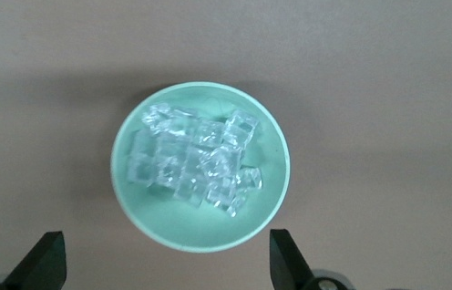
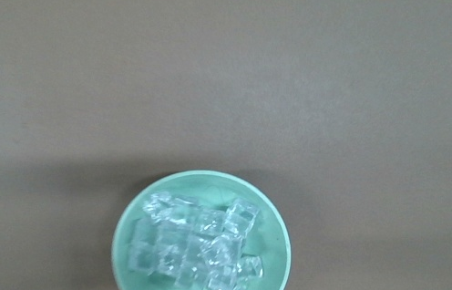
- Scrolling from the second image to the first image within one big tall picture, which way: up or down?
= down
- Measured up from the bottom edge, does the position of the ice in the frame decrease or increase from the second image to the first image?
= increase
